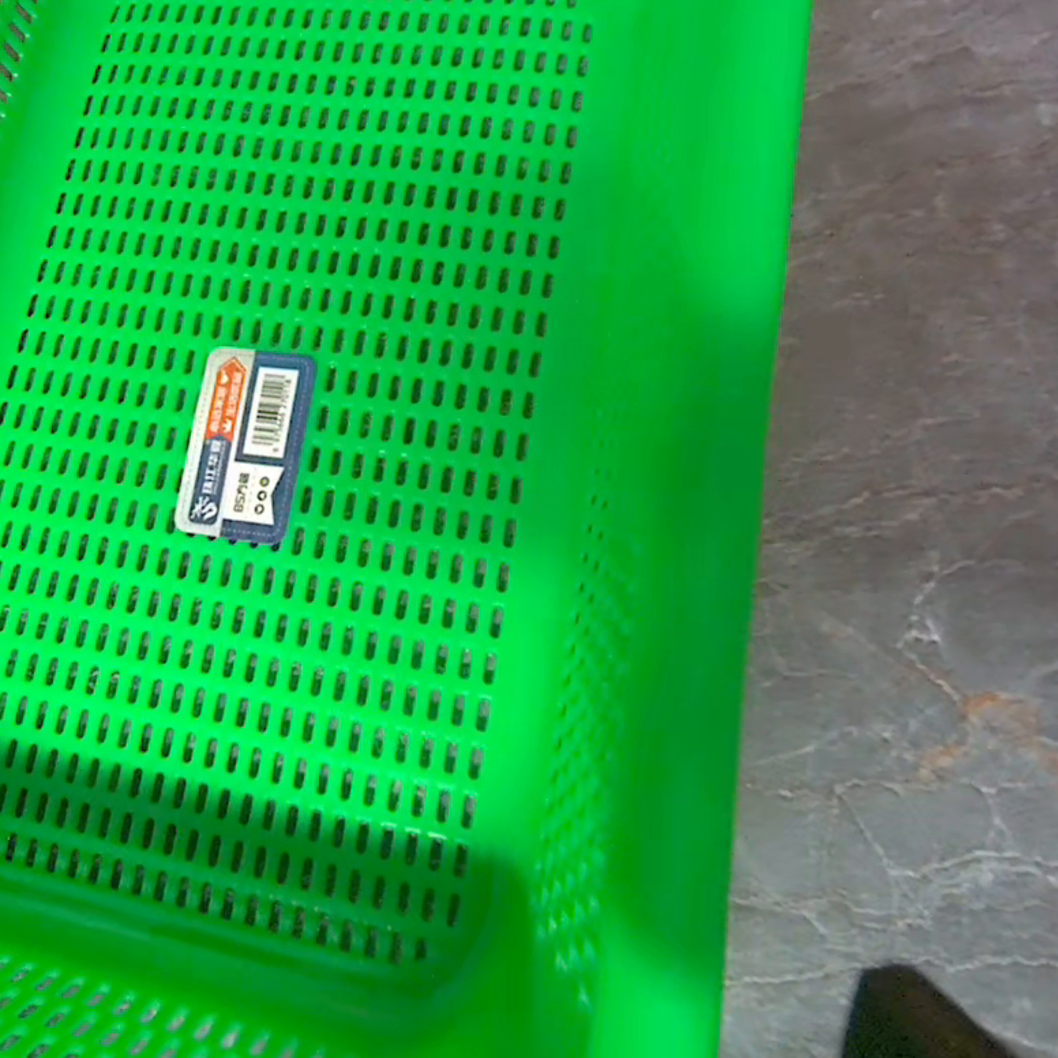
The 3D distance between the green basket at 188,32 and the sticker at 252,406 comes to 13.2 centimetres.
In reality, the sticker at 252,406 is 3.5 centimetres wide.
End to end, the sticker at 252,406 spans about 5.4 centimetres.
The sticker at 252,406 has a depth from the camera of 27.9 centimetres.
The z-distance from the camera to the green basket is 31.6 centimetres.
